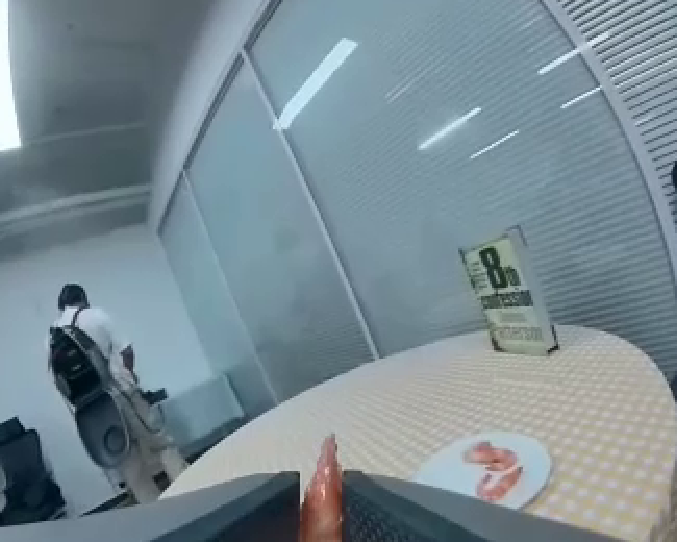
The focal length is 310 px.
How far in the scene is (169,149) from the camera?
2.26m

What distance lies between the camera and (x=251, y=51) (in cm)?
143.1

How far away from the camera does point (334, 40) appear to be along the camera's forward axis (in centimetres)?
111.3

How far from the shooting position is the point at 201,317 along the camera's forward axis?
2.65m

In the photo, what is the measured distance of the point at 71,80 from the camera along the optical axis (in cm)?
190.6

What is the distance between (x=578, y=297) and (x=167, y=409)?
2764 millimetres

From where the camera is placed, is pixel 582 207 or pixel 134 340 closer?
pixel 582 207

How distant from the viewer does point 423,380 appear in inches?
27.47

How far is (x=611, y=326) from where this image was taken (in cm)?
71.1

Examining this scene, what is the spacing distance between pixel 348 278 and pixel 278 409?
0.63 meters

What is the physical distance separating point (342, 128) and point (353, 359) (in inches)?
39.13

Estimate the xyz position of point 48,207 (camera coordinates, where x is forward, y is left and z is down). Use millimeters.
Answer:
(2048, 2368, -618)

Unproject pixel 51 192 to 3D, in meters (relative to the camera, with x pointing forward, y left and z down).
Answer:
(2.297, 2.631, -0.829)

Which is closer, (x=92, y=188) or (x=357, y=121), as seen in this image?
(x=357, y=121)

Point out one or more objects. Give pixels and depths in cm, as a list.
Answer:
- plate (446,467): 33.1 cm

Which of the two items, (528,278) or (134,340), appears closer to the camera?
(528,278)

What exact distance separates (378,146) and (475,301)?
62.7cm

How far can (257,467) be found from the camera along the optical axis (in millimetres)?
541
